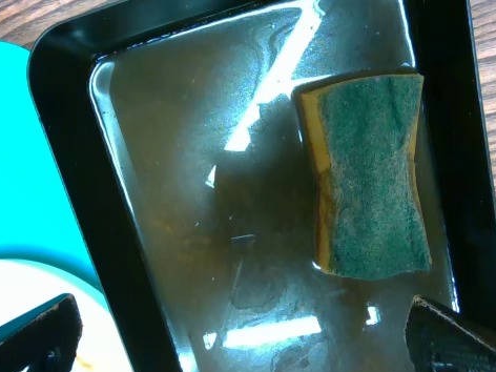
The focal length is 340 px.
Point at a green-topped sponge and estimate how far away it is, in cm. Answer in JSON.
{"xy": [360, 110], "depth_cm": 15.0}
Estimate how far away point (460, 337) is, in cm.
7.2
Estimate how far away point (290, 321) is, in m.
0.207
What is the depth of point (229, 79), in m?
0.182
